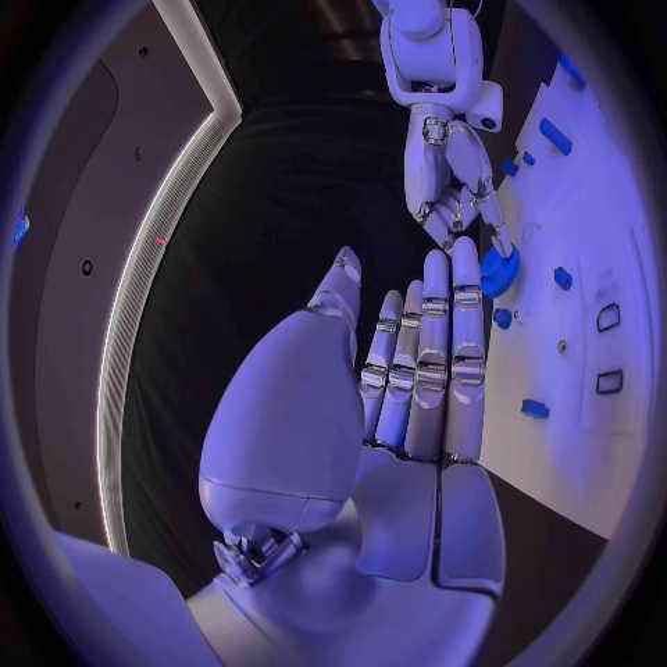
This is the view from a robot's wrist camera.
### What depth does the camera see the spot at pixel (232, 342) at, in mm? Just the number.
688

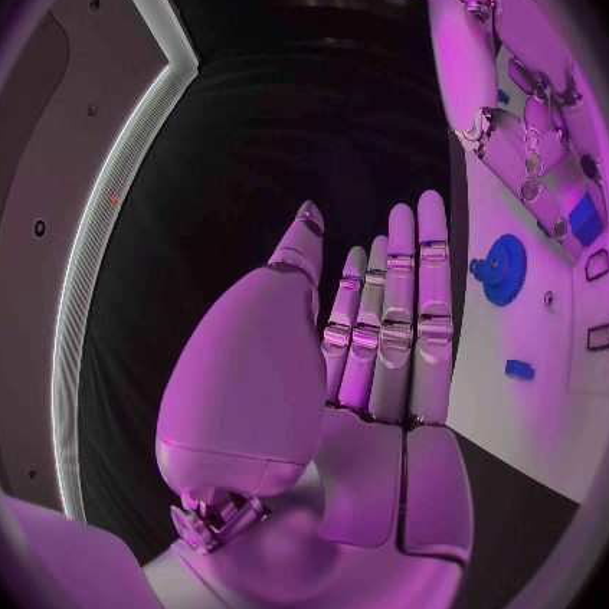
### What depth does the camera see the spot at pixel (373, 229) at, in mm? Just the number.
571

